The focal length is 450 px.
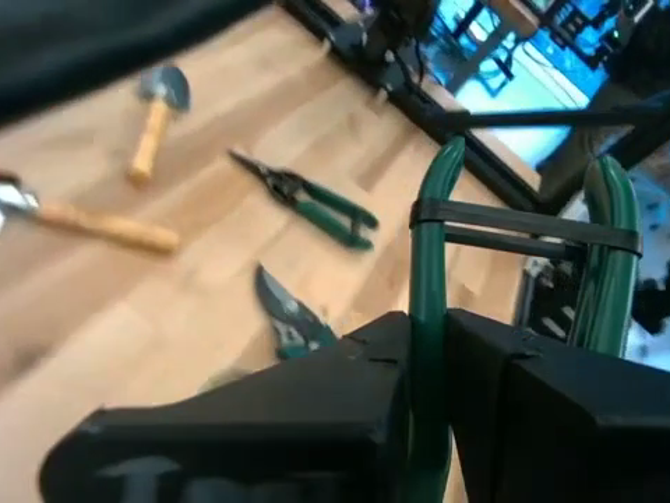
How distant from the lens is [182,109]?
1.508 feet

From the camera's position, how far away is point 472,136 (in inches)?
28.62

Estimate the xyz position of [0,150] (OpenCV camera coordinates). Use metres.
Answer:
(-0.240, -0.073, 0.350)

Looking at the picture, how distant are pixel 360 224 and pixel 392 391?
0.435 metres

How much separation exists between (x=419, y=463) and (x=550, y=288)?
0.737m

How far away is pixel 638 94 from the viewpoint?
170.0 centimetres

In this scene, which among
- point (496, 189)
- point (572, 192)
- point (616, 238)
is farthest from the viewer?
point (496, 189)

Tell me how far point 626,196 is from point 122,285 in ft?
1.058

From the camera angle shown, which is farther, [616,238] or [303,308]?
[303,308]

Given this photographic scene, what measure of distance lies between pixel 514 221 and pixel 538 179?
789 mm

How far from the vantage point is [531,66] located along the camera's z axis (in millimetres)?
3309

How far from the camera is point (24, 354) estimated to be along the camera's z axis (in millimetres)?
286

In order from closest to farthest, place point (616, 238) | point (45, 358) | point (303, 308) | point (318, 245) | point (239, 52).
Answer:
point (616, 238) → point (45, 358) → point (303, 308) → point (318, 245) → point (239, 52)

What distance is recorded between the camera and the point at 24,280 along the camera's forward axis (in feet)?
1.015

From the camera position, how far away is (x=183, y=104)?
1.518ft

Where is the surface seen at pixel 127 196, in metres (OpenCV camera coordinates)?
(-0.165, -0.044, 0.380)

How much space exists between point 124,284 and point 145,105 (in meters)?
0.193

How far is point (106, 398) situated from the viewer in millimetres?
293

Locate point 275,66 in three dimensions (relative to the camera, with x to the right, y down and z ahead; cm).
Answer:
(-7.4, -23.6, 58.9)

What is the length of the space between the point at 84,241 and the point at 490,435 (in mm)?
342

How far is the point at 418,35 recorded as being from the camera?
0.640 m

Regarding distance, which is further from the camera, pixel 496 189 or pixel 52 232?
pixel 496 189

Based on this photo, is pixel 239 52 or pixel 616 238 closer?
pixel 616 238
